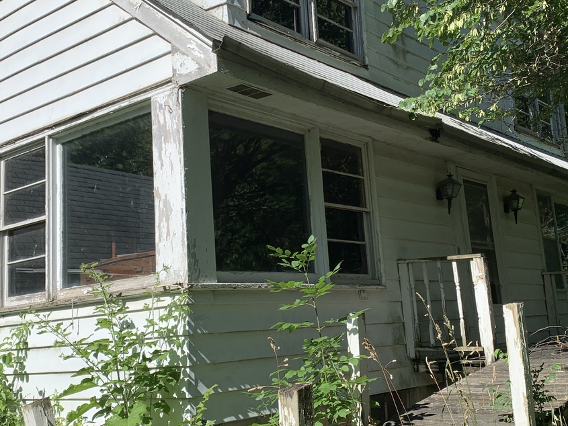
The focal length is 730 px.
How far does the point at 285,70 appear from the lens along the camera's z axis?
578 centimetres

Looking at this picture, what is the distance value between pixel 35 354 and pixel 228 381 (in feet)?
6.92

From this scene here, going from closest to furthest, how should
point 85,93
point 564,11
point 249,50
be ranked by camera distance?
1. point 249,50
2. point 85,93
3. point 564,11

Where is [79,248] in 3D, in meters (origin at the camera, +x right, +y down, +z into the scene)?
(-1.83, 0.31, 6.64)

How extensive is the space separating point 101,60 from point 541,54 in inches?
199

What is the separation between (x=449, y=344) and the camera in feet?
23.0

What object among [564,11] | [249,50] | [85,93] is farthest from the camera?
[564,11]

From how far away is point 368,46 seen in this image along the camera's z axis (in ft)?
30.3

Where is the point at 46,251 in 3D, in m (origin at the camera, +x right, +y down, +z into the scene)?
(-2.20, 0.35, 6.85)

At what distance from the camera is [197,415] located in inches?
204

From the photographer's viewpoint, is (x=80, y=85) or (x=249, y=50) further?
(x=80, y=85)

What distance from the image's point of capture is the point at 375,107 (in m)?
6.81

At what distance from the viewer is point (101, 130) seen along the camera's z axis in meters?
6.67

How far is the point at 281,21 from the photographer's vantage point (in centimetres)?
802

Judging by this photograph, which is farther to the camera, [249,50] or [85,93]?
[85,93]

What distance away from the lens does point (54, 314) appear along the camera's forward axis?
6.60 m

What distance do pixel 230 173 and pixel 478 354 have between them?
328 cm

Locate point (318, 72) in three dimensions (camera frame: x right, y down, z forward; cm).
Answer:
(34, -136, 696)

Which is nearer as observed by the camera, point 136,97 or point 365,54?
point 136,97

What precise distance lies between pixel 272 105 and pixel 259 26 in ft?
4.71

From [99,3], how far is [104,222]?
2.03 meters

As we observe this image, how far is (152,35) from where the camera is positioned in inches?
241

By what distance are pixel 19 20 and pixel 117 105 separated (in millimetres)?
2151
